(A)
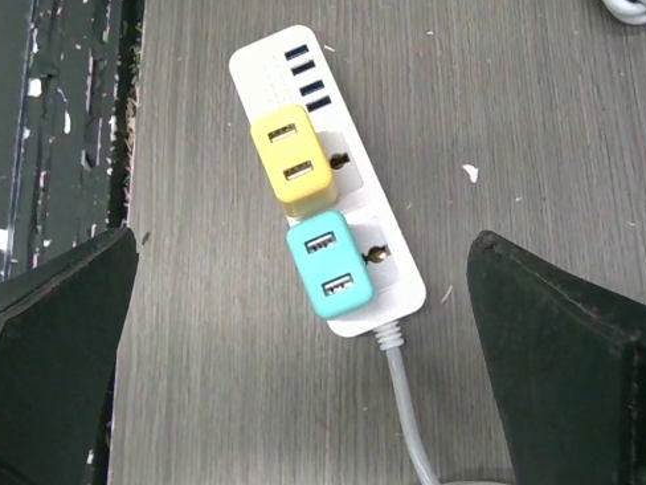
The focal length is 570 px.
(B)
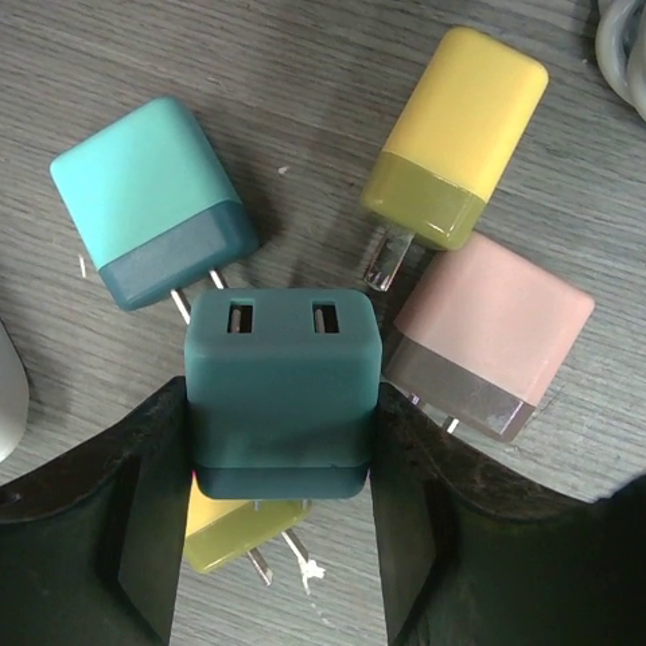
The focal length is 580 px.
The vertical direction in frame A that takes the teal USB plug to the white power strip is up.
